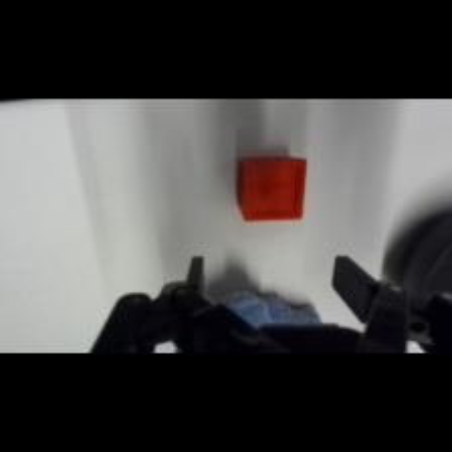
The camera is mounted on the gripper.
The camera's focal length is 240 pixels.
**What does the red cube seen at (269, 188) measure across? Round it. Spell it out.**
six centimetres

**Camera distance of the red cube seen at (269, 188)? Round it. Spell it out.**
twenty-two centimetres

